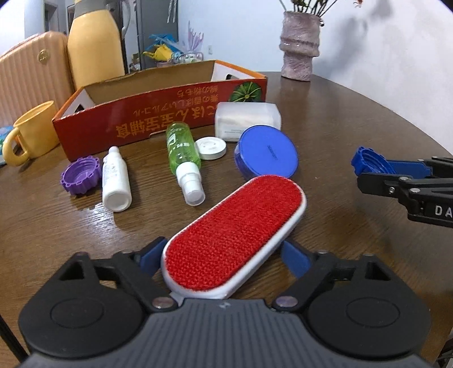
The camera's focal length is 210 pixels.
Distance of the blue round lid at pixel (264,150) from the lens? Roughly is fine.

21 cm

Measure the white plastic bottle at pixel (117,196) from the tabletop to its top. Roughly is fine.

3 cm

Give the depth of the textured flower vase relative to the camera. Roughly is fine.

49 cm

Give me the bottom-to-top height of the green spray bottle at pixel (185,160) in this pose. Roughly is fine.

3 cm

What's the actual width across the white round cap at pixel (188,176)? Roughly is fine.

2 cm

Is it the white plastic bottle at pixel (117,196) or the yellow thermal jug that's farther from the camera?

the yellow thermal jug

